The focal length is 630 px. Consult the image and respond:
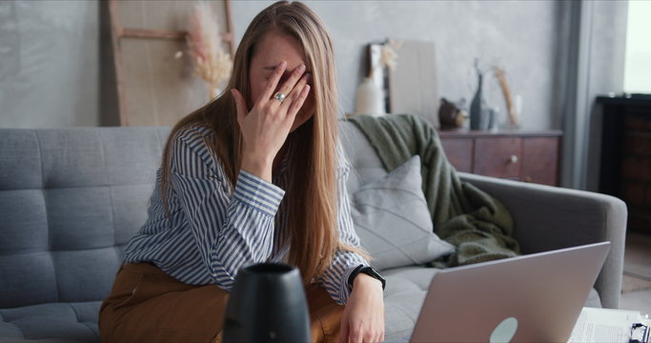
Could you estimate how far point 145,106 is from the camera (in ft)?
9.39

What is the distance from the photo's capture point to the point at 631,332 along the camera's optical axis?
114 cm

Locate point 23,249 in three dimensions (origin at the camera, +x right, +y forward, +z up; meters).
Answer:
(-0.83, 1.73, -0.21)

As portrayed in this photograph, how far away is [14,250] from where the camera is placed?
1.72m

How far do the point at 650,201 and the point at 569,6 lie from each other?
4.79ft

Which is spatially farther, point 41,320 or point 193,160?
point 41,320

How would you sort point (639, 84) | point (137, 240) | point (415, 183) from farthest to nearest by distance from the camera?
point (639, 84) > point (415, 183) > point (137, 240)

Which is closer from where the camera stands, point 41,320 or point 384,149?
point 41,320

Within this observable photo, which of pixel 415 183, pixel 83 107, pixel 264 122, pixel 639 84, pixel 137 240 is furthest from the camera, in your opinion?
pixel 639 84

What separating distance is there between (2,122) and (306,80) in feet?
6.43

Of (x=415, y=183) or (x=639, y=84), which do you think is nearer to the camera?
(x=415, y=183)

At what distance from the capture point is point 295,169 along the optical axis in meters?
1.40

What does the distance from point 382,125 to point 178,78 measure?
1.04 metres

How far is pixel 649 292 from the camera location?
3.12 meters

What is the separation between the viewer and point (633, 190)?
4402 millimetres

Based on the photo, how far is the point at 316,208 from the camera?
1.30m

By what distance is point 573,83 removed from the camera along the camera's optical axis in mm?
4469

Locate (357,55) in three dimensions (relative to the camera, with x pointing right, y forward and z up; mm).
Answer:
(185, 3602, 660)

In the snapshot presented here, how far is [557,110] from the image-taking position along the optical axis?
4547mm

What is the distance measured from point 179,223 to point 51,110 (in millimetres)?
1734

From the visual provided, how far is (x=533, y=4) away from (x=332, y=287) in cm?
362

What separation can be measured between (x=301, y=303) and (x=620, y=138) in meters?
4.52

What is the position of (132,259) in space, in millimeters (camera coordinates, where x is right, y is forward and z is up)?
(-413, 1349, -188)
